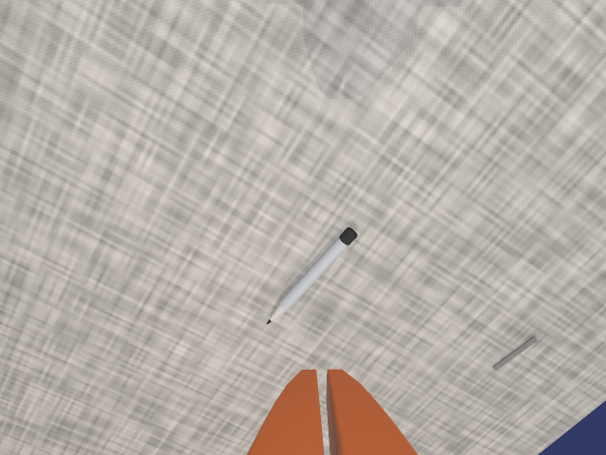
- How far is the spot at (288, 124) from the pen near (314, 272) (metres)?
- Estimated: 0.11 metres.
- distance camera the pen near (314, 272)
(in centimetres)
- Around 30 centimetres.
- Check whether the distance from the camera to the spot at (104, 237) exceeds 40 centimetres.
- no
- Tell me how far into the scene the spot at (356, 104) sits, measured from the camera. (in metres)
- 0.26 metres, roughly.
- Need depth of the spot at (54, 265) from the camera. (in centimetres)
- Roughly 30 centimetres.
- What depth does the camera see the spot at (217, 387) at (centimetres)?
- The camera is 35 centimetres from the spot at (217, 387).
